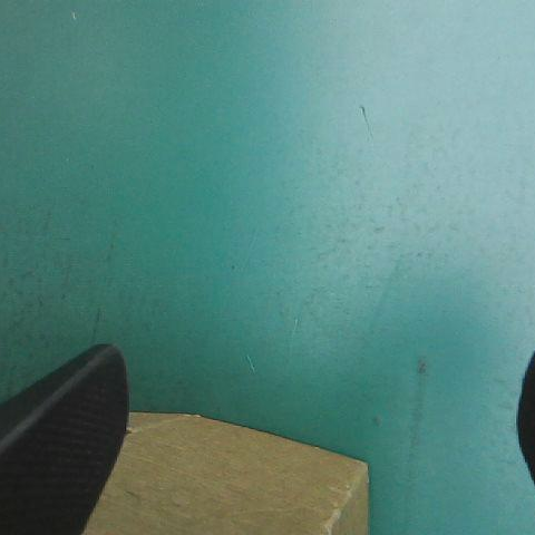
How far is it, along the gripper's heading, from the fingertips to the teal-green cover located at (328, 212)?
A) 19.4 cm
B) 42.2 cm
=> A) 19.4 cm
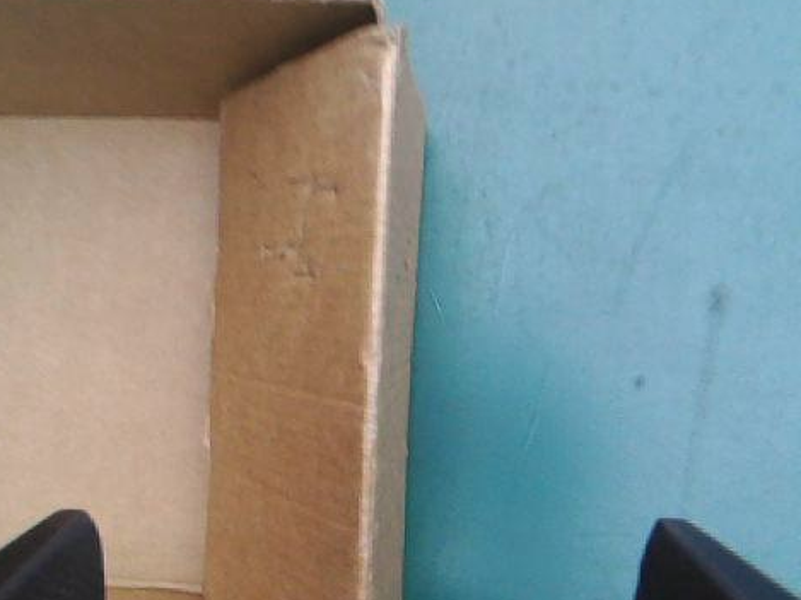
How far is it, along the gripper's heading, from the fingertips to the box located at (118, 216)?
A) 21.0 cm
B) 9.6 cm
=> A) 21.0 cm
